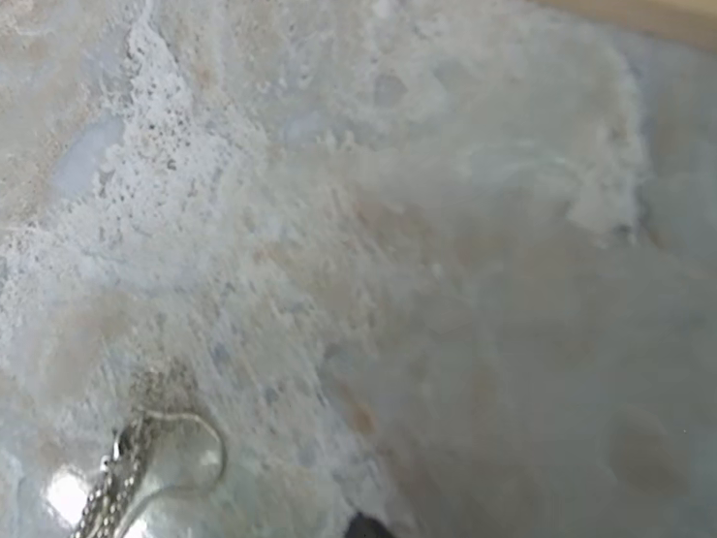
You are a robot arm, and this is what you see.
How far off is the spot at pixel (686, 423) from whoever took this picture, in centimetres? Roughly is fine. I'd estimate 11 cm.
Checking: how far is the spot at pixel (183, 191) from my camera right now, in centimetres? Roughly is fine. 12 cm, roughly.
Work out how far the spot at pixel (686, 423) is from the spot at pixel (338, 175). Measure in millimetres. About 56 mm, straight-line.
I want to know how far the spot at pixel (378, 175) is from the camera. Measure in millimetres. I'd estimate 114 mm.
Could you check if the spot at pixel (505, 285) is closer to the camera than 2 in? Nope
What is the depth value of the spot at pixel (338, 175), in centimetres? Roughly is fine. The spot at pixel (338, 175) sits about 11 cm away.
